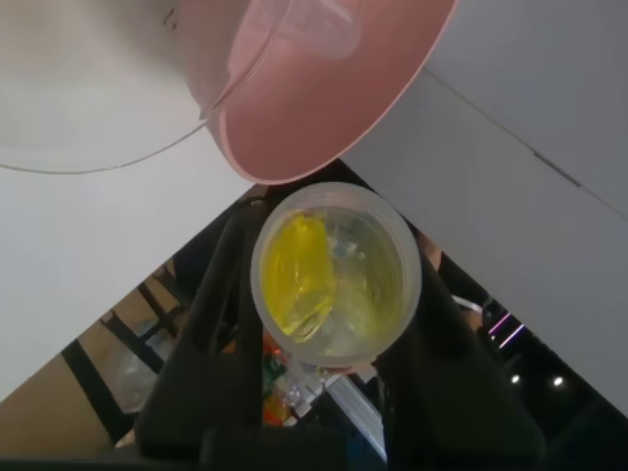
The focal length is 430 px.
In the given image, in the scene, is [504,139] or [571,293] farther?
[571,293]

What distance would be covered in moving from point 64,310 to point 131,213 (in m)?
0.098

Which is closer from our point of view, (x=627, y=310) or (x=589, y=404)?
(x=627, y=310)

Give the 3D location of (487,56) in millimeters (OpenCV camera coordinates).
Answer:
(131, -136, 334)

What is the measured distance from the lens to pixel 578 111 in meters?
0.308

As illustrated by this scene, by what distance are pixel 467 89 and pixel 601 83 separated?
0.116m

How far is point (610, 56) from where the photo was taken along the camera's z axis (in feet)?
0.856

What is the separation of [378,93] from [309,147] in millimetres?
53

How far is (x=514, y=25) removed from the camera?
0.965 feet

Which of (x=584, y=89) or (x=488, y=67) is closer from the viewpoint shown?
(x=584, y=89)

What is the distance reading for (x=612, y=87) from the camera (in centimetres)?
27.5

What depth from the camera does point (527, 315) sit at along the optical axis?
0.607 metres

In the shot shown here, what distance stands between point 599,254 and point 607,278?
0.109 feet

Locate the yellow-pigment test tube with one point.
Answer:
(326, 274)

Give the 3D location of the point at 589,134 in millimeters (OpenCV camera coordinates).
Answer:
(194, -72, 316)

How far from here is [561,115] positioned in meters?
0.323

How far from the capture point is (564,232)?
16.63 inches

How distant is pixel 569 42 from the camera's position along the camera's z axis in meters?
0.273
